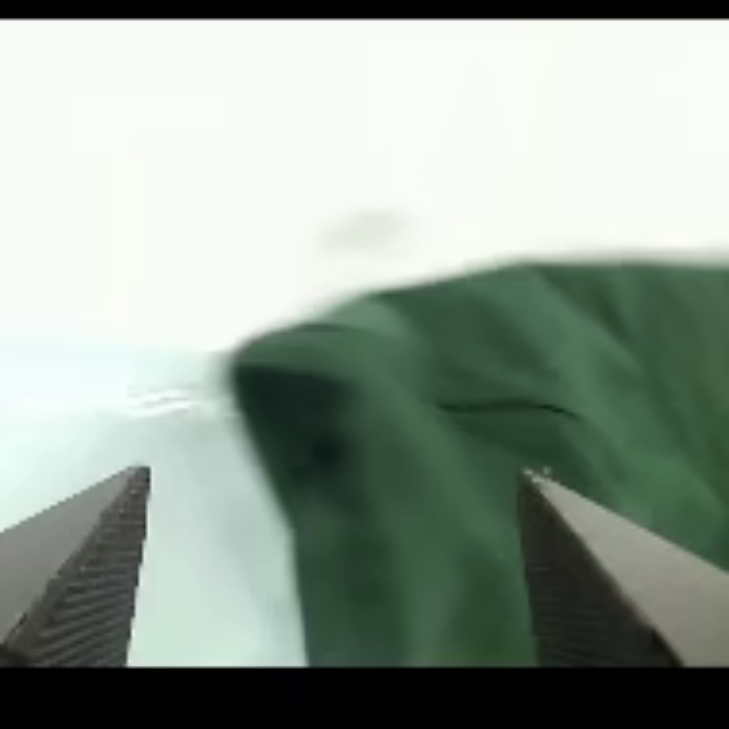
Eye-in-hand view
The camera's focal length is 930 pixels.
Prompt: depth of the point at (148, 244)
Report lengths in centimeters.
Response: 28 centimeters

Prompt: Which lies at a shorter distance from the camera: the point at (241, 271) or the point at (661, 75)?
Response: the point at (241, 271)

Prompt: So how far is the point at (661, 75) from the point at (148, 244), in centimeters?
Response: 20 centimeters

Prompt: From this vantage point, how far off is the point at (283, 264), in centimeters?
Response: 30 centimeters

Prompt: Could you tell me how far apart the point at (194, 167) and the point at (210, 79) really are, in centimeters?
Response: 3 centimeters

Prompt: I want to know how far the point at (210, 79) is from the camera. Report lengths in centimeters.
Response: 28 centimeters

